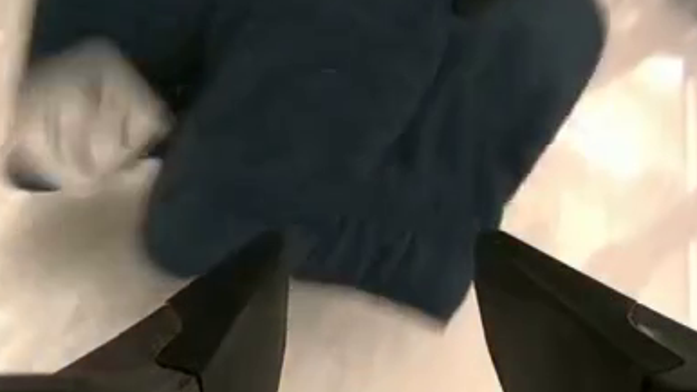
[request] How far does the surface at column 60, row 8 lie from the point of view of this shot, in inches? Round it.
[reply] 5 in.
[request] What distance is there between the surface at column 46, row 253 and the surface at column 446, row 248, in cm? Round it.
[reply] Looks like 15 cm.
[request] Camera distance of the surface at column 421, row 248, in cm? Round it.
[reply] Estimated at 20 cm.
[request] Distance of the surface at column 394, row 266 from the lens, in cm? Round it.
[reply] Roughly 20 cm from the viewpoint.
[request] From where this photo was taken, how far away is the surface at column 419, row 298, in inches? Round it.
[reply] Approximately 8 in.
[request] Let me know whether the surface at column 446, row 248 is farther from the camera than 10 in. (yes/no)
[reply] No
